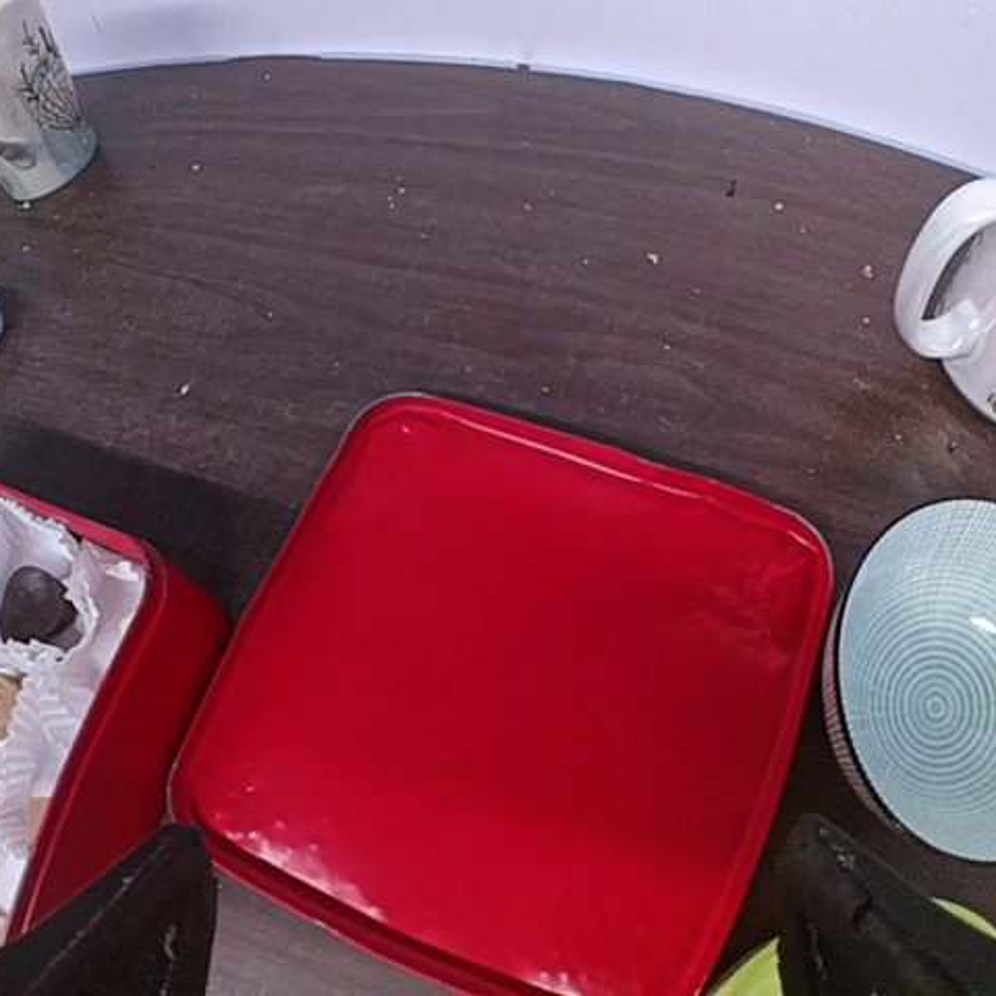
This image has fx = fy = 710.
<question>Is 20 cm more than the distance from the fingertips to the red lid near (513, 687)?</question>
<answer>Yes</answer>
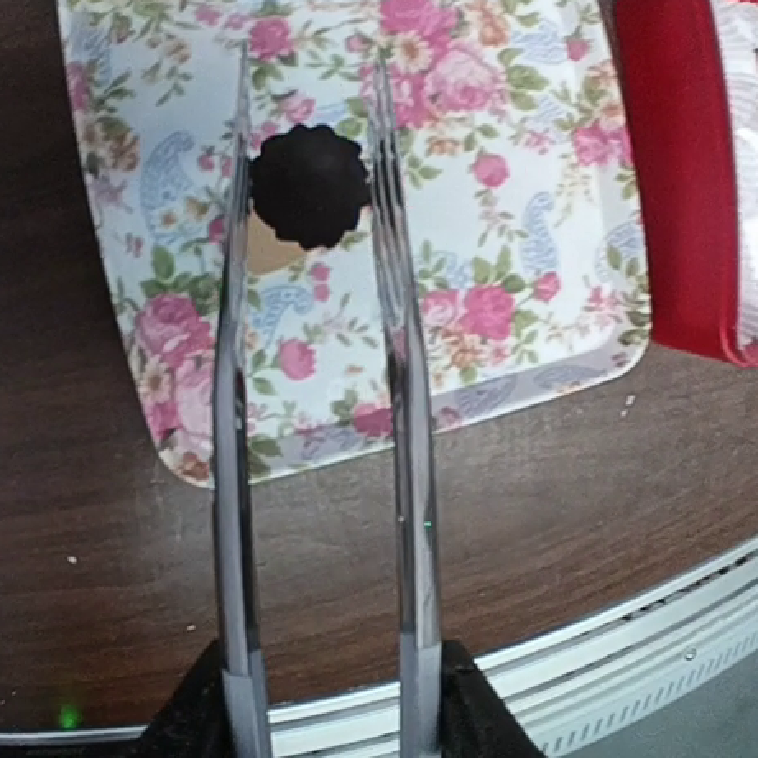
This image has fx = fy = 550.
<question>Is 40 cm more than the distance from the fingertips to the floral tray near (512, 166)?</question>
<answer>Yes</answer>
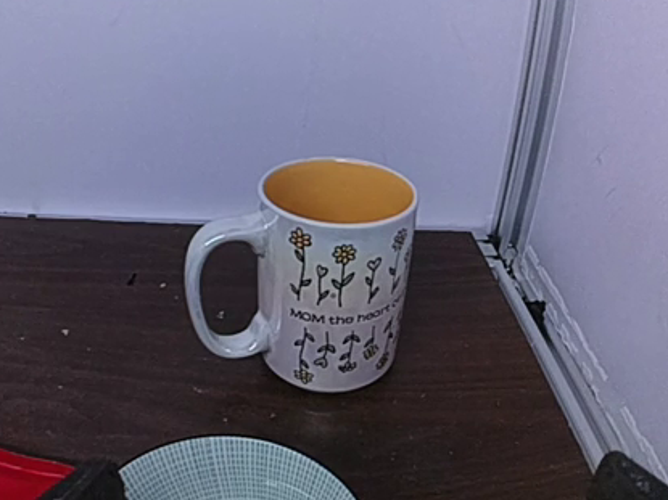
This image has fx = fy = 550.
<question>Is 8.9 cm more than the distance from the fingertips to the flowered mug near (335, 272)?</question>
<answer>No</answer>
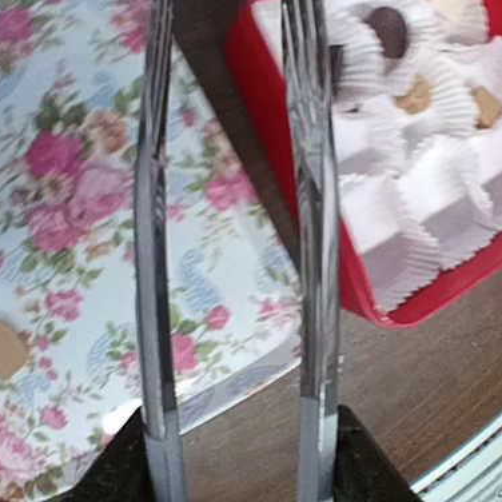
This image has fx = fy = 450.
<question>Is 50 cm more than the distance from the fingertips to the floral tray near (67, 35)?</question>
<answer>Yes</answer>
